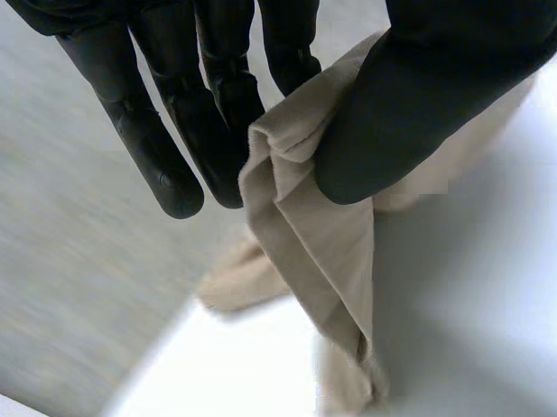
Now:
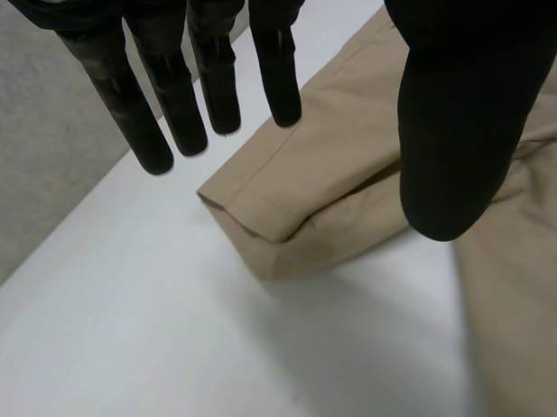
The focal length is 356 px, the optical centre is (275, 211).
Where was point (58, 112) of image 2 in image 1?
[167, 226]
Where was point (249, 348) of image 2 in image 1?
out of view
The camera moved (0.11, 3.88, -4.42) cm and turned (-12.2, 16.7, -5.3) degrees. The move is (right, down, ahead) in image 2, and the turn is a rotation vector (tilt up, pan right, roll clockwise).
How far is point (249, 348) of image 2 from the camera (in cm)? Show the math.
Same point in image 1: out of view, so can't triangulate
Estimated depth ~ 25.1 cm
